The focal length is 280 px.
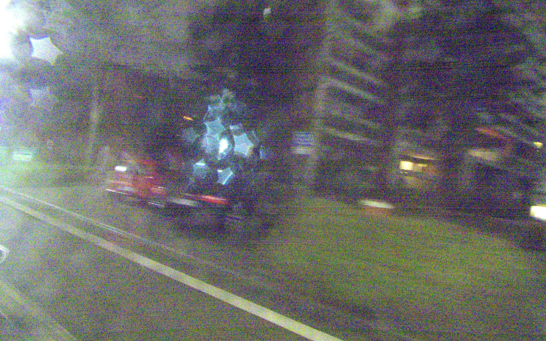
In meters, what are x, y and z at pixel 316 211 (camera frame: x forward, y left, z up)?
(5.41, -0.85, -0.77)

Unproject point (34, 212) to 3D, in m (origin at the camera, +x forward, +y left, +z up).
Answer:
(7.09, 5.99, -1.02)

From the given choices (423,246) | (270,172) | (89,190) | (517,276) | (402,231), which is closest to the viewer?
(423,246)

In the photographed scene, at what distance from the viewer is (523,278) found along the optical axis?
5.48 meters

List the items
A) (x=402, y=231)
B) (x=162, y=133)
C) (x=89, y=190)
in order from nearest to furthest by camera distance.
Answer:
(x=402, y=231) < (x=89, y=190) < (x=162, y=133)

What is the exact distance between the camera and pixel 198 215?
6.10m

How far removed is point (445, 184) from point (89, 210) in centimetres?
1829

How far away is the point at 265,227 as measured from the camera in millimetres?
8358

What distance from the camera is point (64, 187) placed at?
11685 mm

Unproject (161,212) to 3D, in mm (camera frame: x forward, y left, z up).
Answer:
(6219, 2451, -906)

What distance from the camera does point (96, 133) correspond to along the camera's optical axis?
47.8 feet

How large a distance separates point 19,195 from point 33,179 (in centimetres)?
205

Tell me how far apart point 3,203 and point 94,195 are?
3367mm

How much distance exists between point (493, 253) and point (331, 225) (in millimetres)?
3053

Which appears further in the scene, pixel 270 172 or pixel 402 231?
pixel 270 172

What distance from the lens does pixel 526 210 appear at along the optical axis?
15.6 m

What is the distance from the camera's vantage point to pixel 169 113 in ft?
62.0

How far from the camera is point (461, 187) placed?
689 inches

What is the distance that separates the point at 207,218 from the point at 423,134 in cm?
1765

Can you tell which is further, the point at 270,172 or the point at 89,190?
the point at 270,172

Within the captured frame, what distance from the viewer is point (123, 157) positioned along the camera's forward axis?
43.7m

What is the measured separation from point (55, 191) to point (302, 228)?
10.7 metres

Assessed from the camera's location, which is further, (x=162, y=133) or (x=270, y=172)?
(x=270, y=172)
